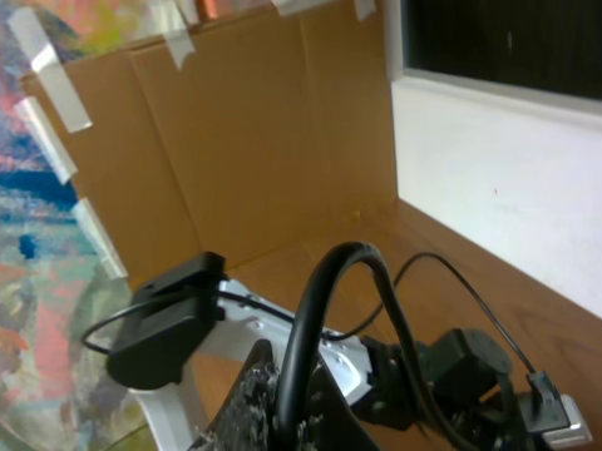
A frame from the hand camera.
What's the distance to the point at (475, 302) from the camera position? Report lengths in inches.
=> The camera sees the point at (475, 302) at a depth of 34.7 in.
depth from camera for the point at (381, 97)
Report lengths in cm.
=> The point at (381, 97) appears at a camera distance of 111.0 cm.
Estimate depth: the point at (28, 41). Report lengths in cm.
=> The point at (28, 41) has a depth from the camera of 79.3 cm.
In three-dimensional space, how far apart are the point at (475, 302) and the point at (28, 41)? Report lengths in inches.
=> The distance separating the point at (475, 302) and the point at (28, 41) is roughly 42.4 in.
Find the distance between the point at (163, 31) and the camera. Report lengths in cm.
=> The distance between the lens and the point at (163, 31) is 84.7 cm.
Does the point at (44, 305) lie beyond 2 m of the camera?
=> No.
